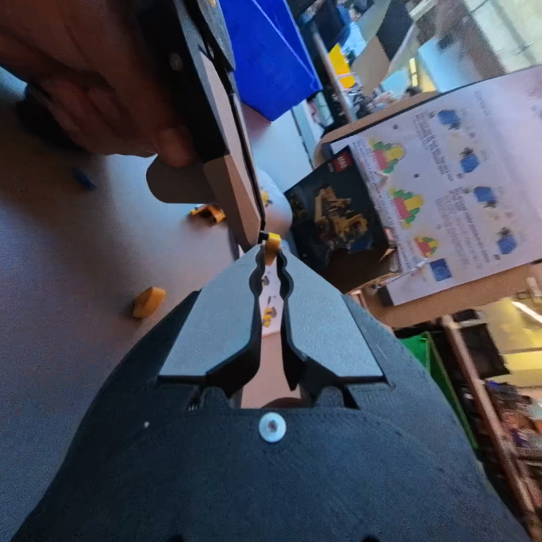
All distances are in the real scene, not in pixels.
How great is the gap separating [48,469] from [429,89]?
23.352 feet

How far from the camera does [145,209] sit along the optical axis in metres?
0.18

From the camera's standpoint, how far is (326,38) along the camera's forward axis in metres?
3.08

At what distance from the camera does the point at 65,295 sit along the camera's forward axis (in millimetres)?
125

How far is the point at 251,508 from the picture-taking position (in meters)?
0.04

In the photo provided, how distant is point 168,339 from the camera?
2.93 inches

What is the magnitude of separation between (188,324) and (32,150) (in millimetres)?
157

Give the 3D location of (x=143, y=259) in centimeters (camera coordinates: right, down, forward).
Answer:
(-9.2, -0.8, 16.5)

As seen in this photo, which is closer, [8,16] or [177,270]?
[8,16]

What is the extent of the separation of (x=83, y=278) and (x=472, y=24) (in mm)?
7791

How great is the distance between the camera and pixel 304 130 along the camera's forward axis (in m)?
0.60

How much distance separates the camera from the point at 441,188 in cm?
35.1

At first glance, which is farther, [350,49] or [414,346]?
[350,49]

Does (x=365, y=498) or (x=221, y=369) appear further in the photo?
(x=221, y=369)

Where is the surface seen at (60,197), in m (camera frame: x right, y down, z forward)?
(-0.129, -0.045, 0.139)

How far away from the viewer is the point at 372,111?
6.110 feet

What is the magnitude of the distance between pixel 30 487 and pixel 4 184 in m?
0.15
